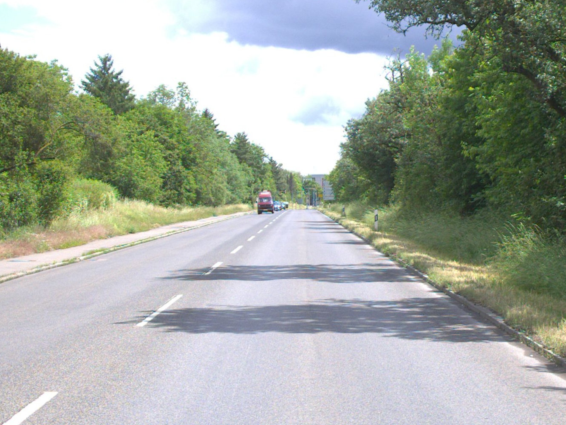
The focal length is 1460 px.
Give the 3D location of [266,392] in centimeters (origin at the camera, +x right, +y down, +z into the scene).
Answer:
(-13, 141, 1154)

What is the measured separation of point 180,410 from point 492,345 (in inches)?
212

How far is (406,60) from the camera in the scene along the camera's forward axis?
75.5 m

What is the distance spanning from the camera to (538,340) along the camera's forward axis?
15207mm

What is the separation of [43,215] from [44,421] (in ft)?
140

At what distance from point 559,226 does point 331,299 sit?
33.1ft

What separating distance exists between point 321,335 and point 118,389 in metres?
4.89

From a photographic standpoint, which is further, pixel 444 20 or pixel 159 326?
pixel 444 20

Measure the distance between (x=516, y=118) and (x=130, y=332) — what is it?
983 inches

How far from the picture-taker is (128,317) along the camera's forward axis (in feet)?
63.1

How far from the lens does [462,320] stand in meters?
18.5

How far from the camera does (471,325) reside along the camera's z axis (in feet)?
58.0

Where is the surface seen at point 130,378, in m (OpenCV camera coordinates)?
(-1.29, 1.40, 12.37)

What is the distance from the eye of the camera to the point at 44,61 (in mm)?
62767

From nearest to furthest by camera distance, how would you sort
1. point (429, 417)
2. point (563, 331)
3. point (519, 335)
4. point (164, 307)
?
point (429, 417) → point (563, 331) → point (519, 335) → point (164, 307)

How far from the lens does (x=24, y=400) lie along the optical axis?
11164 mm

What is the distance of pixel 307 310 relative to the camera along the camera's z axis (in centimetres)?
1994

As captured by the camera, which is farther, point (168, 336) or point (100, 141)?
point (100, 141)

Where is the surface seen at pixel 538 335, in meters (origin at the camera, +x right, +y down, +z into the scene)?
(2.72, 1.30, 15.43)

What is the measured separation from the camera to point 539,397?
11.1 meters

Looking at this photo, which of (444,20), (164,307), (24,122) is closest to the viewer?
(164,307)

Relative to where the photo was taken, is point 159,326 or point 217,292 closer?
point 159,326

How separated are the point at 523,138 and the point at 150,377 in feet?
101
